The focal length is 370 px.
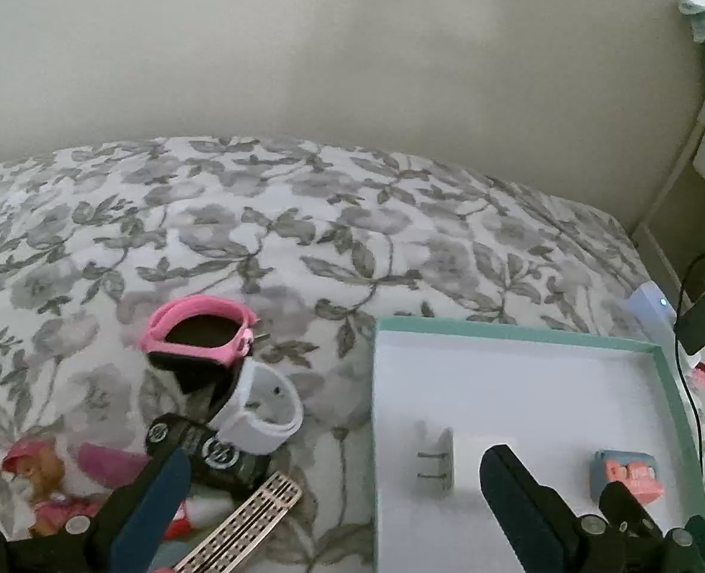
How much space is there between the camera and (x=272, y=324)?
24.6 centimetres

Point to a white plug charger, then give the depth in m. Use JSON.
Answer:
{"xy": [444, 461], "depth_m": 0.178}

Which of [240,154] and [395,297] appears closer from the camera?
[395,297]

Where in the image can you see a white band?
(262, 407)

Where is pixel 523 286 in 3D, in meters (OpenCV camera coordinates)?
(0.157, -0.005, 0.312)

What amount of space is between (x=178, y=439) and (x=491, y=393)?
0.649 ft

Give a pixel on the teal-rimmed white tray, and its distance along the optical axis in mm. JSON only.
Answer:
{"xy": [513, 332], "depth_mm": 240}

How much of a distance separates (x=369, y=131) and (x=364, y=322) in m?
0.318

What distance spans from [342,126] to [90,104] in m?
0.391

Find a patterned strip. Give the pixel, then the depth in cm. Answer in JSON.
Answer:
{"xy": [238, 532], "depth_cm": 13.3}

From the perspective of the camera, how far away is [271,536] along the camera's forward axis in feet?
0.505

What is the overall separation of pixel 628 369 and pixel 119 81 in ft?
2.317

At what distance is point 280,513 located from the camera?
5.85 inches

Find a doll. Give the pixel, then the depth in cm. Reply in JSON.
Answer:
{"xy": [48, 473], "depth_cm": 12.7}

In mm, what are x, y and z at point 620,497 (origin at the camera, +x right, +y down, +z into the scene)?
(135, 95, 121)

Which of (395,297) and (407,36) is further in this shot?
(407,36)

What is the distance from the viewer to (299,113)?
454mm

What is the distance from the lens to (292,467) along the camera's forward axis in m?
0.182

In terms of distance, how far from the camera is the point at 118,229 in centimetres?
29.4

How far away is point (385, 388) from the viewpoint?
22.1cm

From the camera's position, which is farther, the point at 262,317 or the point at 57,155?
the point at 57,155

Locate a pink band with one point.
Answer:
(197, 335)

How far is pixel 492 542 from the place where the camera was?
0.160 meters
